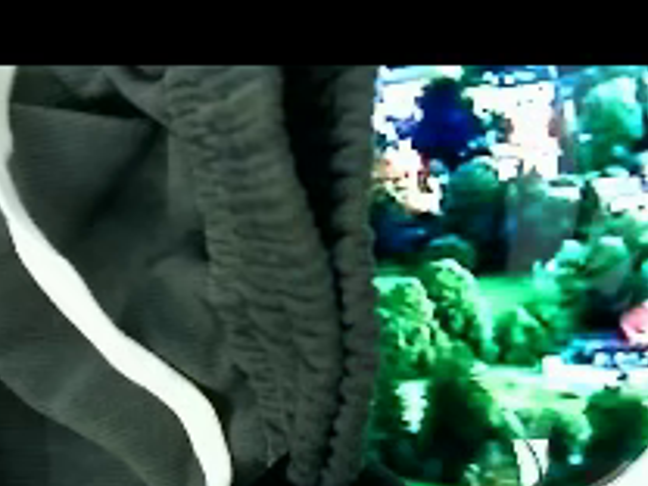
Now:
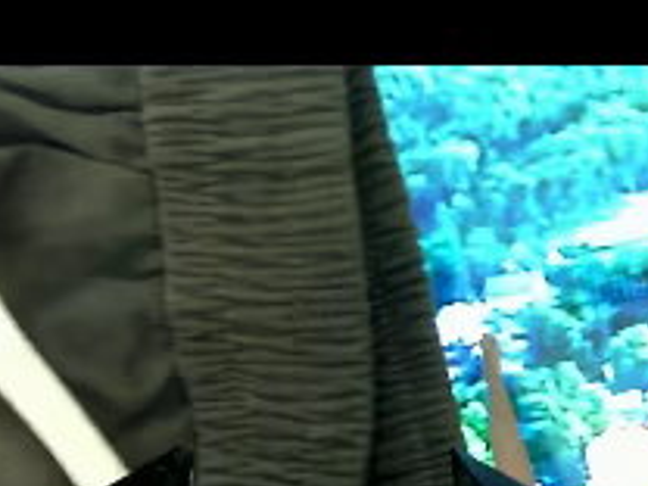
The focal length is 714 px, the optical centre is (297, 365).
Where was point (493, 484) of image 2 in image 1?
on the gripper
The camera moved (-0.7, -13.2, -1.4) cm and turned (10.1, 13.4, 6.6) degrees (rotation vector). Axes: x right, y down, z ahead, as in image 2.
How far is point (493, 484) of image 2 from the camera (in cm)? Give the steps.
Same point in image 1: it moves with the camera, so can't triangulate
Estimated depth ~ 14.3 cm
